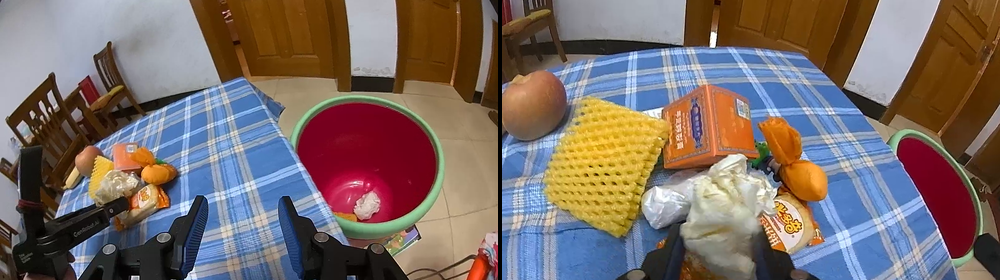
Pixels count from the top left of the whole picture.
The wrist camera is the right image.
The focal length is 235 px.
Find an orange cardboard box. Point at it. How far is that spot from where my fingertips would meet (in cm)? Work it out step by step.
Where the fingertips would meet: at (720, 232), depth ~ 13.1 cm
Orange cardboard box: at (708, 127), depth ~ 13.1 cm
Ahead = object depth - fingertip depth = 13.1 - 13.1 = 0.0 cm
Right of the fingertips ~ -0.7 cm
Down from the fingertips ~ -6.0 cm
Distance = sqrt(ahead**2 + right**2 + down**2) = sqrt(0.0**2 + (-0.7)**2 + (-6.0)**2) = 6.0 cm
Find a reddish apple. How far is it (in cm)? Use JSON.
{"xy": [534, 105], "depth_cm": 15.0}
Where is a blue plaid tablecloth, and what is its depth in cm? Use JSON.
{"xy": [534, 262], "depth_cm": 11.7}
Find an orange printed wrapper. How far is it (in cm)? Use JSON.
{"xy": [790, 228], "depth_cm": 14.0}
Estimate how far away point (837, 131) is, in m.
0.242
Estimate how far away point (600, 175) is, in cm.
13.5
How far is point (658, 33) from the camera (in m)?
1.212
